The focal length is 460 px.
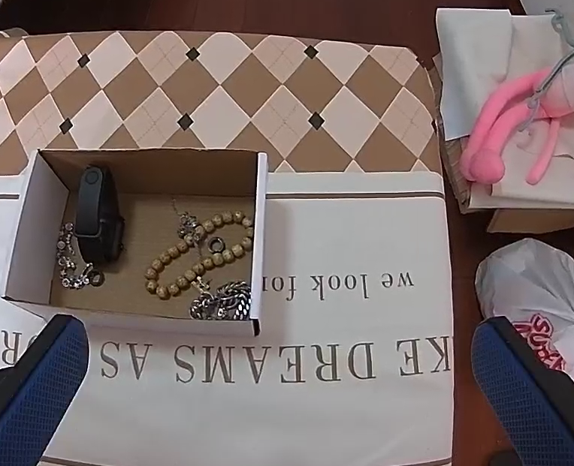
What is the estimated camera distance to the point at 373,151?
0.411m

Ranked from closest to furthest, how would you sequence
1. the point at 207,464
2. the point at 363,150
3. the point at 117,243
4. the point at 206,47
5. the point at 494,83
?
the point at 207,464, the point at 117,243, the point at 363,150, the point at 206,47, the point at 494,83

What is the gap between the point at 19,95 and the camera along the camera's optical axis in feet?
1.380

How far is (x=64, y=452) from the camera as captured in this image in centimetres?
30.5

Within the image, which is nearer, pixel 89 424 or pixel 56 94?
pixel 89 424

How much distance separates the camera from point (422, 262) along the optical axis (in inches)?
14.80

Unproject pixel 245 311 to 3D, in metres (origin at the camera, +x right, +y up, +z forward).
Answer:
(-0.031, -0.060, 0.350)

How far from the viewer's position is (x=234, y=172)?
0.351 meters

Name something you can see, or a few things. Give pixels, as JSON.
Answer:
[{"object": "thin necklace", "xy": [186, 223]}]

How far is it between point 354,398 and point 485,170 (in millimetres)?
432

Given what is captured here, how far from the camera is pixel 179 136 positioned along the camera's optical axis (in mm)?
409

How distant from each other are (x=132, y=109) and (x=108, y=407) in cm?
27.3

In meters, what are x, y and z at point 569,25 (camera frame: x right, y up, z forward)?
(0.575, 0.402, 0.736)

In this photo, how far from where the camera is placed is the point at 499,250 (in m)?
0.792

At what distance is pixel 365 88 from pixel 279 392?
0.962 ft

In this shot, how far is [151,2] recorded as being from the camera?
1078 mm

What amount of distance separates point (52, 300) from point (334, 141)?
0.283 m

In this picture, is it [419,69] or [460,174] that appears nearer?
[419,69]
